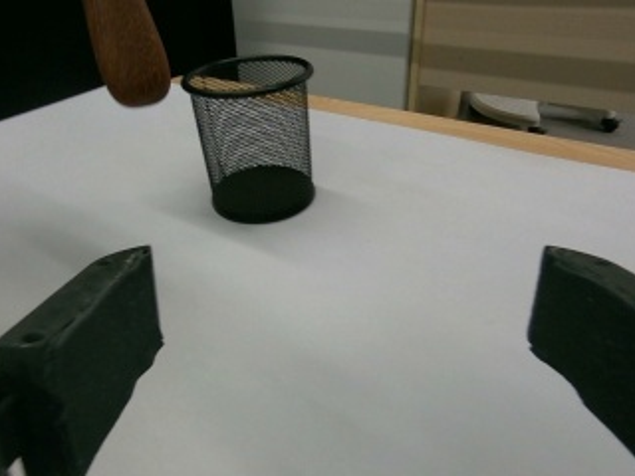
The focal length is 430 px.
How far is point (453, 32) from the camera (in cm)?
133.8
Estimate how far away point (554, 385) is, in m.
0.20
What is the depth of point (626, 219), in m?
0.30
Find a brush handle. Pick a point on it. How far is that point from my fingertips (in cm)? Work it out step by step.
Where the fingertips would meet: at (339, 262), depth ≈ 11.2 cm
Brush handle: at (131, 58), depth ≈ 18.2 cm
Forward = object depth - fingertip depth = 18.2 - 11.2 = 7.0 cm
Right of the fingertips ≈ -8.2 cm
Down from the fingertips ≈ -8.3 cm
Distance = √(forward² + right² + down²) = √(7.0² + (-8.2)² + (-8.3)²) = 13.6 cm
